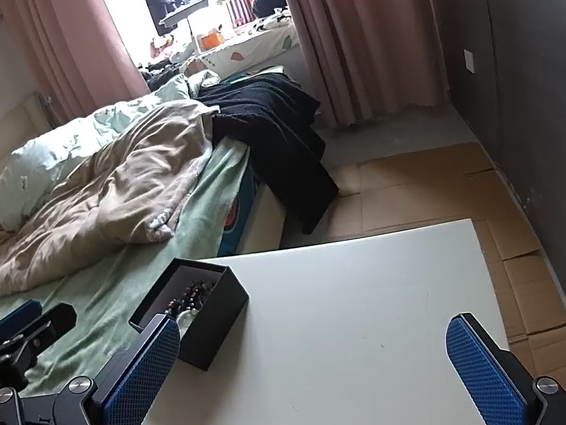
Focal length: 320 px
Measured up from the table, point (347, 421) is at 0.0 centimeters.
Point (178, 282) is 3.3 centimeters above the table.
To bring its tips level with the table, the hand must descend 17.8 centimeters.
